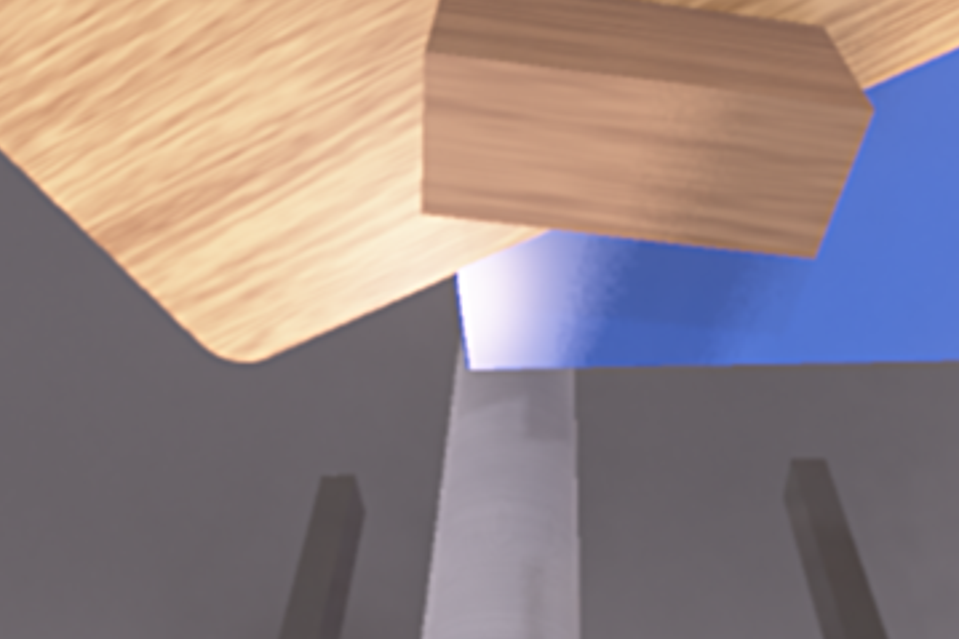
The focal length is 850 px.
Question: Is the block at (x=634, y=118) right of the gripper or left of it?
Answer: Right.

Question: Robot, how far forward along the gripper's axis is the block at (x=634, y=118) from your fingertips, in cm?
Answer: 9 centimetres.

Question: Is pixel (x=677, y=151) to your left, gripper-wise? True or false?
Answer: False.

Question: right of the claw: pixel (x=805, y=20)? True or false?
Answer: True.

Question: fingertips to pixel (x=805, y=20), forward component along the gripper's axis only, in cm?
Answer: 15 centimetres.

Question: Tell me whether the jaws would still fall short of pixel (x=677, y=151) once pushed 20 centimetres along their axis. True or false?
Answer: False.

